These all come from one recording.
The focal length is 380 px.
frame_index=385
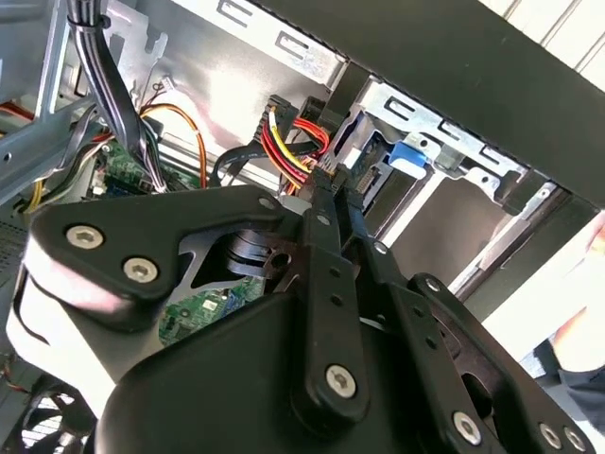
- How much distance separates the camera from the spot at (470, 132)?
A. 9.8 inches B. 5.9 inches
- B. 5.9 inches
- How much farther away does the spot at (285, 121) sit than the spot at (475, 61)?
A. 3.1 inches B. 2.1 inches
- B. 2.1 inches
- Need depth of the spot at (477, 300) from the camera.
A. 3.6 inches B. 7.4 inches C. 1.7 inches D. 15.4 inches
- B. 7.4 inches
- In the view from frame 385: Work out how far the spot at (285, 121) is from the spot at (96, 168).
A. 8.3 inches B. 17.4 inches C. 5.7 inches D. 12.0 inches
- A. 8.3 inches
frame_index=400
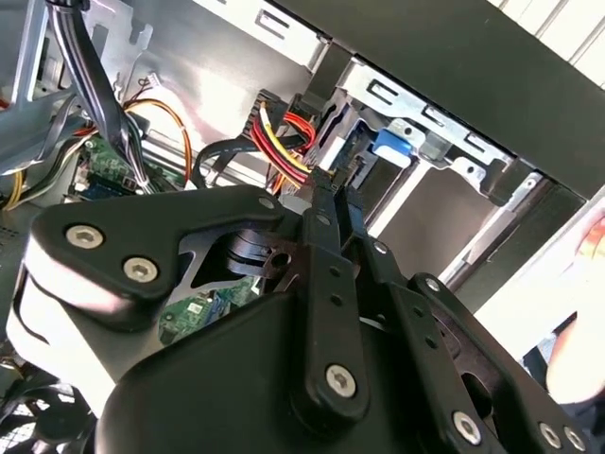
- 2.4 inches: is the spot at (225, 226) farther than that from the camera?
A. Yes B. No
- A. Yes
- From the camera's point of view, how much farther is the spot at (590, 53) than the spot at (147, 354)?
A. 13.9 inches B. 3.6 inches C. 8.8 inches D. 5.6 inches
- C. 8.8 inches
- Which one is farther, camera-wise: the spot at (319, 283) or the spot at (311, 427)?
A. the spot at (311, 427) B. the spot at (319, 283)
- B. the spot at (319, 283)
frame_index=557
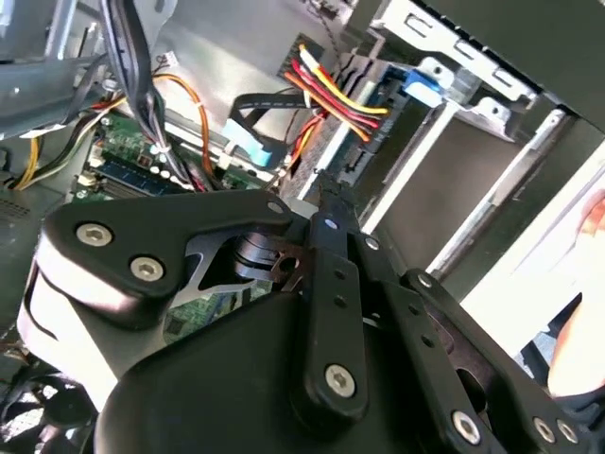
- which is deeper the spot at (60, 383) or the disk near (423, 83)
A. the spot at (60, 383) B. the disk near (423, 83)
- A. the spot at (60, 383)
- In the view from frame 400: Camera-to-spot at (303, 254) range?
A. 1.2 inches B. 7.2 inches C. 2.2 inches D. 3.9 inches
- D. 3.9 inches
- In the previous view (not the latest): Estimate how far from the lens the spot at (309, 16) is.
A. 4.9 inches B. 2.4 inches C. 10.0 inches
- A. 4.9 inches
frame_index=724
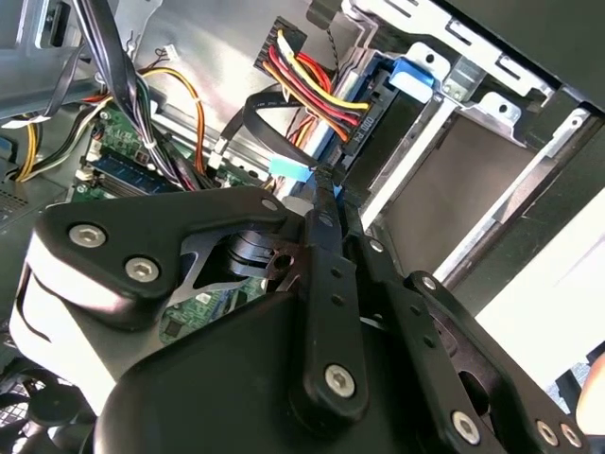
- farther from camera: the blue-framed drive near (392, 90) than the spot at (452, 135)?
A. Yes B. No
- B. No
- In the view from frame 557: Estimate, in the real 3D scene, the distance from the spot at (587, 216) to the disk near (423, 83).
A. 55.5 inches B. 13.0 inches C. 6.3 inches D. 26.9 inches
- B. 13.0 inches
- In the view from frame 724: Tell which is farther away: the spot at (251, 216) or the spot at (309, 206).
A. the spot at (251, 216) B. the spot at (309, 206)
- B. the spot at (309, 206)
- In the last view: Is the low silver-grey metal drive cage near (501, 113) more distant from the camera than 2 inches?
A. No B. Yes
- B. Yes
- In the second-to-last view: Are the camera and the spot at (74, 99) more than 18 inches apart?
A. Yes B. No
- B. No
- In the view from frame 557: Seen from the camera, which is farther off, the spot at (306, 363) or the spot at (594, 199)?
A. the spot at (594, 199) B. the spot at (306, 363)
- A. the spot at (594, 199)
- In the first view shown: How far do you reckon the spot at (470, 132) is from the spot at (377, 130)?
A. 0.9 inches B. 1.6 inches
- B. 1.6 inches
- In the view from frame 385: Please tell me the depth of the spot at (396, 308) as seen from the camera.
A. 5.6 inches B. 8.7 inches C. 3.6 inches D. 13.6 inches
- C. 3.6 inches
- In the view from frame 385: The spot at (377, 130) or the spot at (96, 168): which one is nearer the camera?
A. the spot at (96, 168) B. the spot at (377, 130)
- B. the spot at (377, 130)
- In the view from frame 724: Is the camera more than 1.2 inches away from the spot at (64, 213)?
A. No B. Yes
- B. Yes
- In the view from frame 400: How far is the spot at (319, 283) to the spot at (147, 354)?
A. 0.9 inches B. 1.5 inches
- B. 1.5 inches
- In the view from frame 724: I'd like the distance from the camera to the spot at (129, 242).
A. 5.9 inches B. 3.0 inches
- B. 3.0 inches
